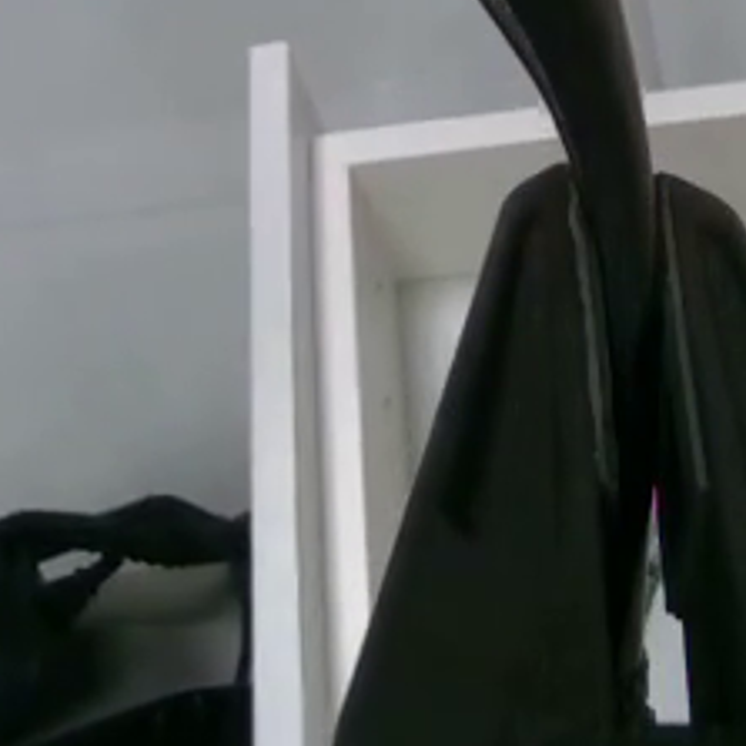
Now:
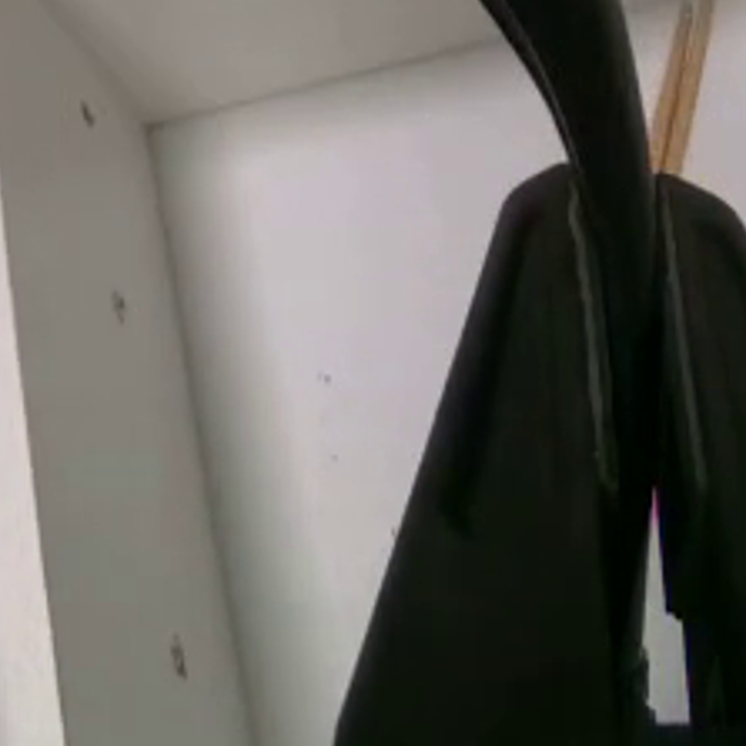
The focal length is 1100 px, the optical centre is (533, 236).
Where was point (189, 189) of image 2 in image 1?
[420, 326]
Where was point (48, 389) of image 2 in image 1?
[367, 448]
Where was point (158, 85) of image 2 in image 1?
[412, 261]
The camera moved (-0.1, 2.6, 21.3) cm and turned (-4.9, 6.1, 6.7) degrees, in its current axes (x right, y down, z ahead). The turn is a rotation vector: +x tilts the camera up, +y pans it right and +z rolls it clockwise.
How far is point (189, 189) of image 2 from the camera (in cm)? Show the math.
Match in image 1: (420, 326)
Lens distortion: small
Corrected for the turn = (420, 326) rotated by (4.9, -6.1, -6.7) degrees = (307, 252)
Disparity in x = 307 - 189 = 118 px
Pixels from centre = 307 - 533 = -226 px
Depth = (focal length * move right - pixels from centre * move ahead) / disparity = (1100 * (-0.1) - (-226) * 21.3) / 118 = (-110 - (-4813.8)) / 118 = 4703.8 / 118 = 39.9 cm
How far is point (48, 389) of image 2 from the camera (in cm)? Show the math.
Match in image 1: (367, 448)
Lens distortion: small
Corrected for the turn = (367, 448) rotated by (4.9, -6.1, -6.7) degrees = (269, 380)
Disparity in x = 269 - 48 = 221 px
Pixels from centre = 269 - 533 = -264 px
Depth = (focal length * move right - pixels from centre * move ahead) / disparity = (1100 * (-0.1) - (-264) * 21.3) / 221 = (-110 - (-5623.2)) / 221 = 5513.2 / 221 = 24.9 cm
